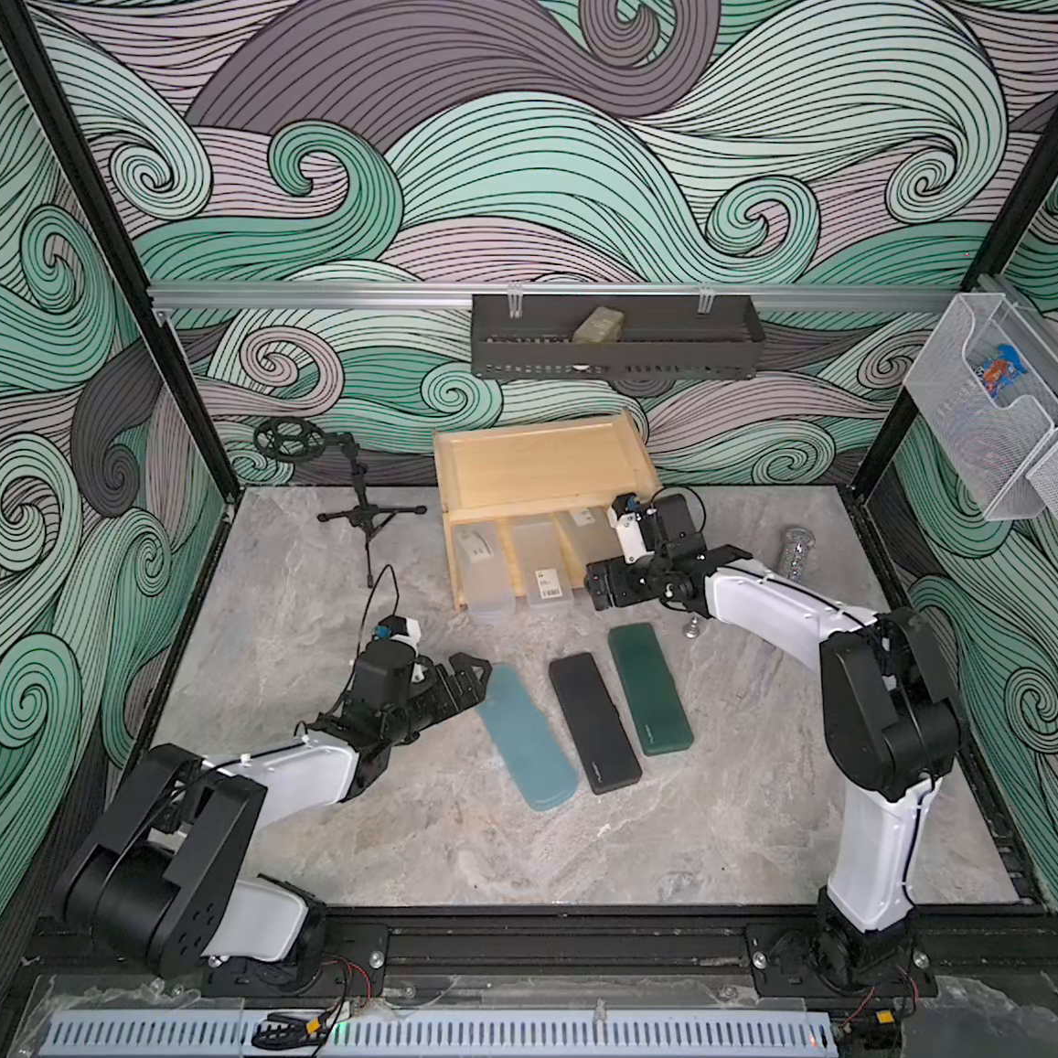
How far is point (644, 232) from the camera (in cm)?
92.0
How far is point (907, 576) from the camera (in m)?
1.143
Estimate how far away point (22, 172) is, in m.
0.761
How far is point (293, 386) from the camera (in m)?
1.118
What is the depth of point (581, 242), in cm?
93.1
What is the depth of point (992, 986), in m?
0.726
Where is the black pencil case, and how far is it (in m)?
(610, 758), 0.891 m
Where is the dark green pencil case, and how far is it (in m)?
(659, 710), 0.947 m
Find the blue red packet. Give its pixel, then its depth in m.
(999, 371), 0.852 m
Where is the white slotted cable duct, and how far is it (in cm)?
(806, 1034), 70.6 cm
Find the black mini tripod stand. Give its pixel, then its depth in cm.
(284, 438), 95.0 cm
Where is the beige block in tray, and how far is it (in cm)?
(602, 325), 92.8 cm
